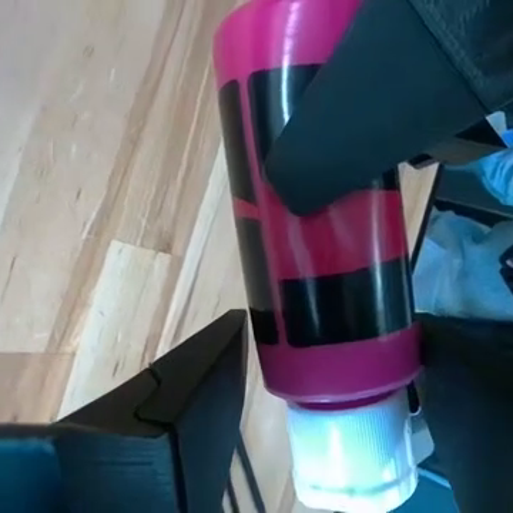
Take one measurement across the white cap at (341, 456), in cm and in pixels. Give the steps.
True span ≈ 2.6 cm
Endpoints: (292, 462), (412, 448)
Apparent span = √((412 - 292)² + (462 - 448)²) = 121 px
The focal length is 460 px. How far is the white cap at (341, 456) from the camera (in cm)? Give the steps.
Distance = focal length × true span / apparent span = 460 × 2.6 / 121 = 9.9 cm
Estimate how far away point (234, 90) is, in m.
0.088
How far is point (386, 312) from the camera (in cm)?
8.9
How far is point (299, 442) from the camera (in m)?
0.098
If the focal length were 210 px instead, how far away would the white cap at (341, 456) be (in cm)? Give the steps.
Distance = focal length × true span / apparent span = 210 × 2.6 / 121 = 4.5 cm
